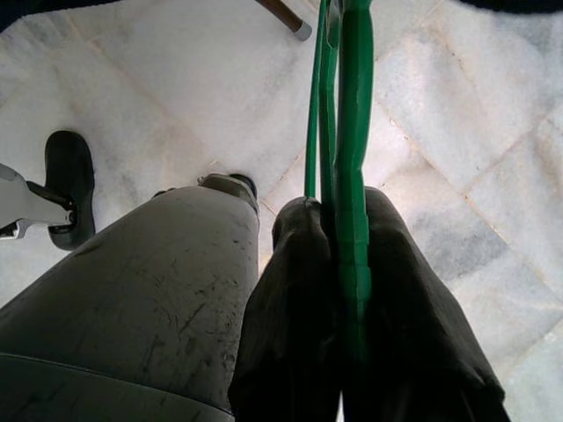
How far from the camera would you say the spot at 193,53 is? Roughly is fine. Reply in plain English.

Roughly 567mm from the viewpoint.

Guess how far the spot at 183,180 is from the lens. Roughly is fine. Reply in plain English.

About 599mm from the camera.

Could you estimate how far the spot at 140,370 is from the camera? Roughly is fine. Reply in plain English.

The spot at 140,370 sits about 83mm away.

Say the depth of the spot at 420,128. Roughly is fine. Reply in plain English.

Maybe 613mm.

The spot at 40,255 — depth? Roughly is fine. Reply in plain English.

Around 611mm.

